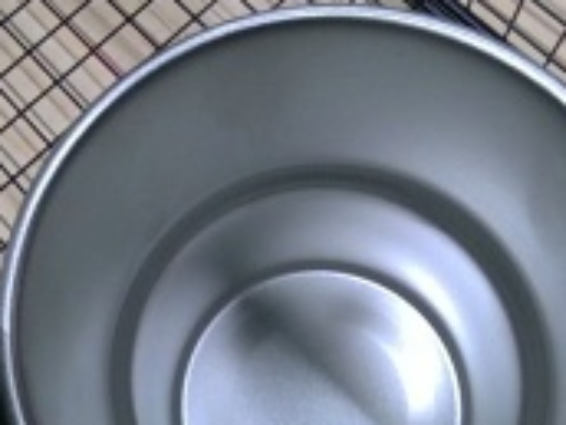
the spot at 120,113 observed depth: 3.1 inches
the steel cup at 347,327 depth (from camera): 4.2 inches
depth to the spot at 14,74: 7.8 inches
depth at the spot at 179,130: 3.3 inches
